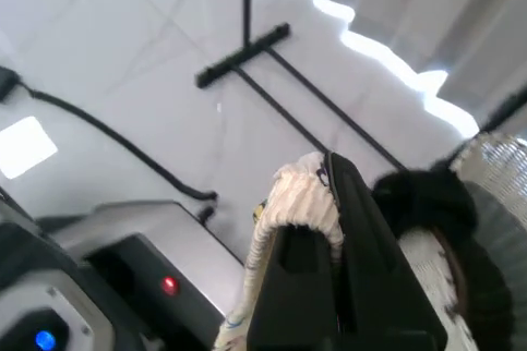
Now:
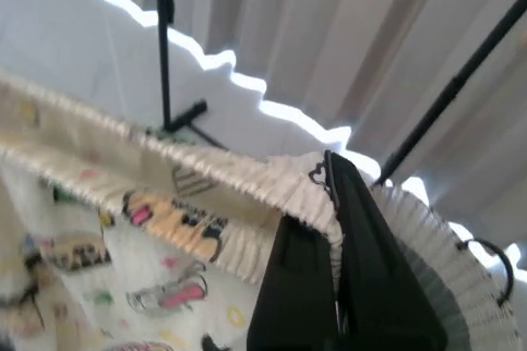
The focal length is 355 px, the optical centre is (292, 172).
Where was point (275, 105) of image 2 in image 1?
[361, 38]
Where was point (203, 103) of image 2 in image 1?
[286, 27]
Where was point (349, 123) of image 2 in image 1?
[445, 67]
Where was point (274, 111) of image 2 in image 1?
[359, 46]
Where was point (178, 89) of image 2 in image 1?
[260, 7]
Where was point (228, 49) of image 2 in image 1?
out of view
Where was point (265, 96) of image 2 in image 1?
[351, 26]
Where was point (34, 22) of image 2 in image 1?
out of view
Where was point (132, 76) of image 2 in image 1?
out of view
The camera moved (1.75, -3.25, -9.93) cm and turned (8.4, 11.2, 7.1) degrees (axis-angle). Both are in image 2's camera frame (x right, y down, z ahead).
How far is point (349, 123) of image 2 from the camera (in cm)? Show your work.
Same point in image 1: (445, 67)
Lens distortion: small
With the camera's turn undone = (445, 67) rotated by (-8.4, -11.2, -7.1) degrees = (355, 114)
Disparity in y = 114 - 123 = -9 px, too small to triangulate
Estimated depth ~ 141.2 cm
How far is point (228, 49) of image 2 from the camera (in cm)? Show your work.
Same point in image 1: out of view, so can't triangulate
Estimated depth ~ 155.5 cm
